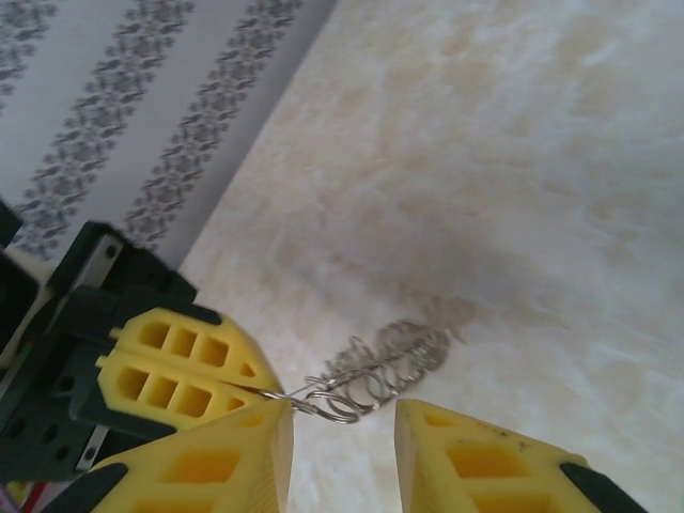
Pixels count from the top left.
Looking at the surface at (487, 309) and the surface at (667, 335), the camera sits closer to the surface at (667, 335).
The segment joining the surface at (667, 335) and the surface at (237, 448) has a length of 213mm.
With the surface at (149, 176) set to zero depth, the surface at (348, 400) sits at -367mm.
